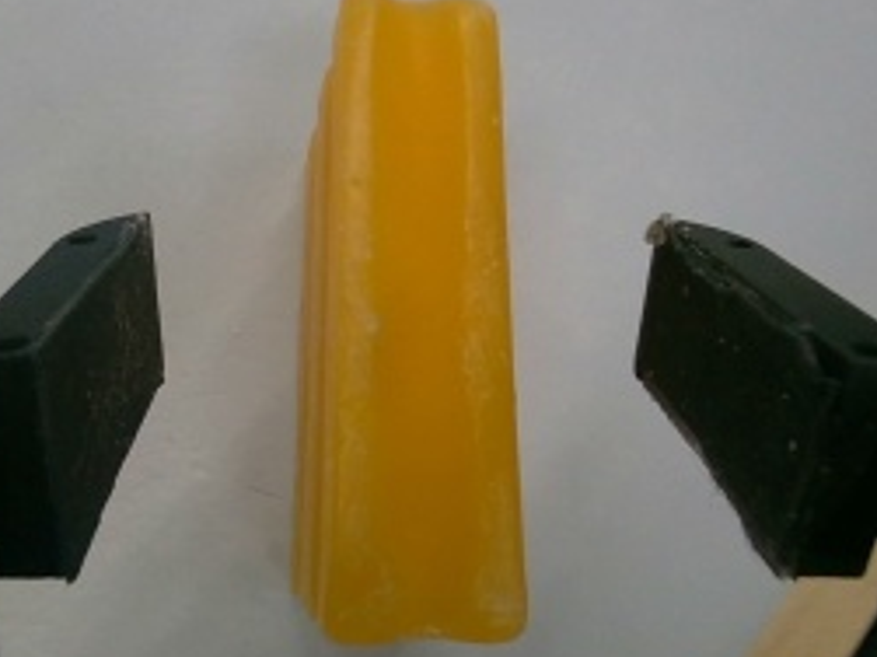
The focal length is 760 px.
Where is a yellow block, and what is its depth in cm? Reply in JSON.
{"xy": [407, 571], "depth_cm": 10.4}
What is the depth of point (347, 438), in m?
0.109
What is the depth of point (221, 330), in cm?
18.0
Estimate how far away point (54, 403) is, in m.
0.077
